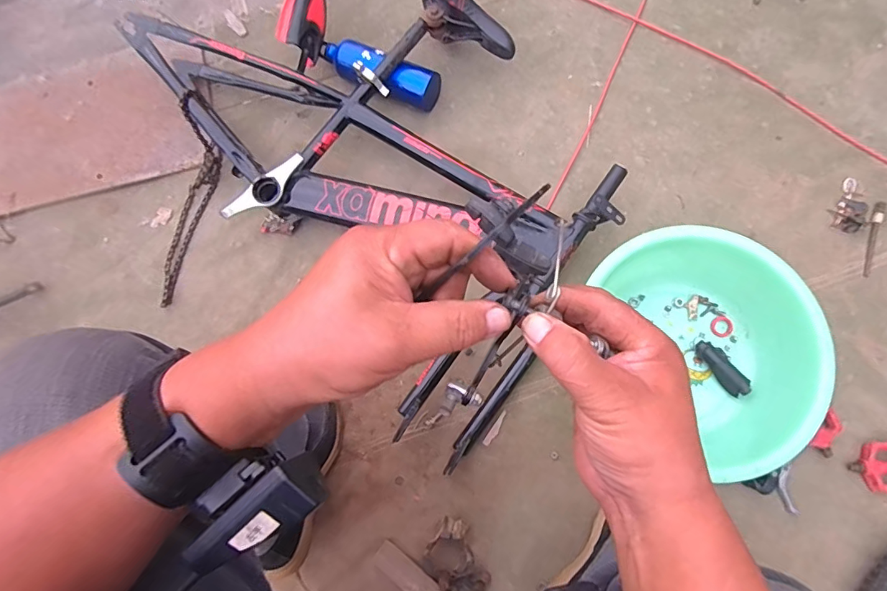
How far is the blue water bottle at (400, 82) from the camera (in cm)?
86.2
